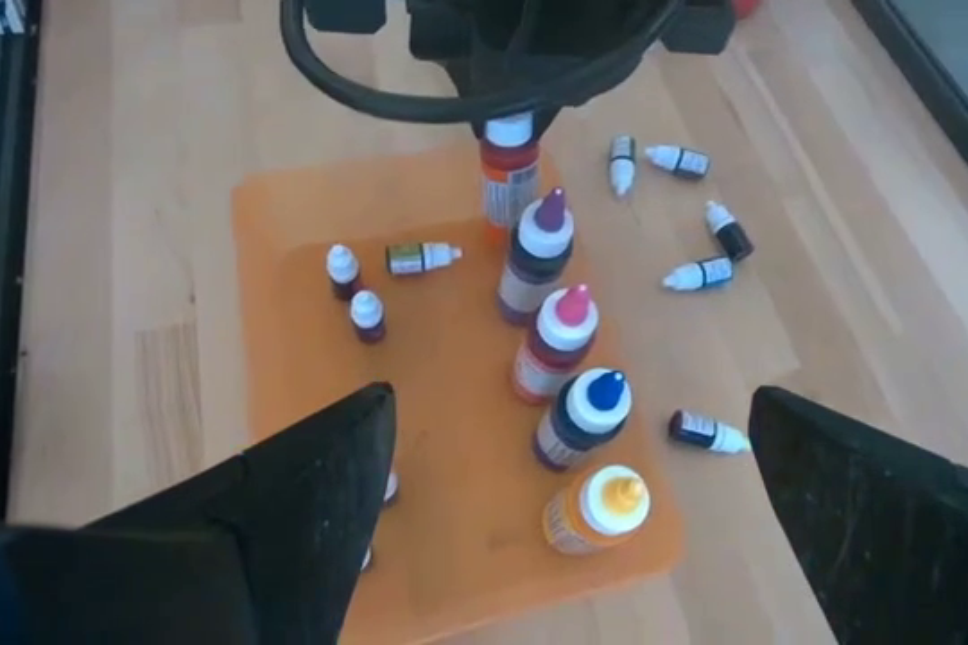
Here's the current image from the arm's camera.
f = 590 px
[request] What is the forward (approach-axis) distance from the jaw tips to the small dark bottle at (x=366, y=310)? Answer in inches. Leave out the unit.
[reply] 8.4
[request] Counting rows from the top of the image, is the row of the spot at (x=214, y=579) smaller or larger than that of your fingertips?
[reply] larger
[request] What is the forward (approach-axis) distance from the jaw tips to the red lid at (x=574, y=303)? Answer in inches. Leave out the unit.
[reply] 6.2
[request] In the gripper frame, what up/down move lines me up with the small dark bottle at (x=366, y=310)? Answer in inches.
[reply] down 2.1
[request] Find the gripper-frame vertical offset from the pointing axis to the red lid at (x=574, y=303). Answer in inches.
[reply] down 1.2
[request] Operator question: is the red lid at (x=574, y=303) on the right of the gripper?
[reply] yes
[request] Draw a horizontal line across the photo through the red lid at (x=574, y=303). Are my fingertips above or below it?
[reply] below
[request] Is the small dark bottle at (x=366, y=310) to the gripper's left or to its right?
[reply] left
